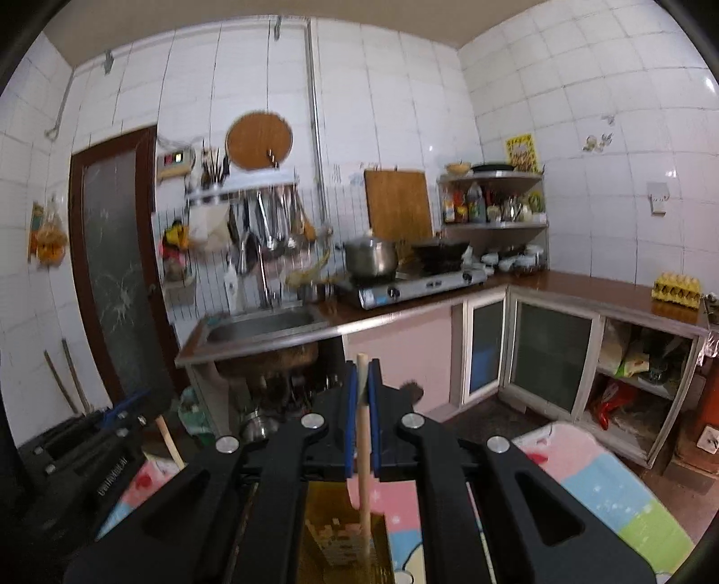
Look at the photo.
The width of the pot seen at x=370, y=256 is 0.23 metres.
